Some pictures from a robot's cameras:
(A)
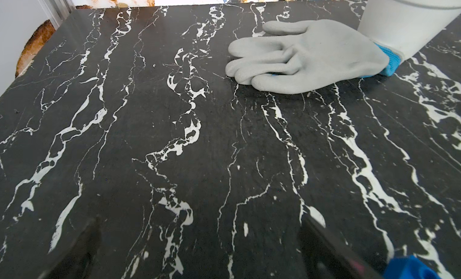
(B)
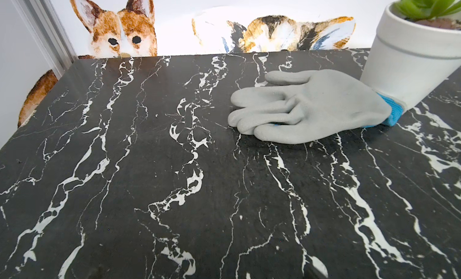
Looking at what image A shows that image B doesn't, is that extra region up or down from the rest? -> Down
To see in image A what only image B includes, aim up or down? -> Up
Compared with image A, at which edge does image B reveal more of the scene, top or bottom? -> Top
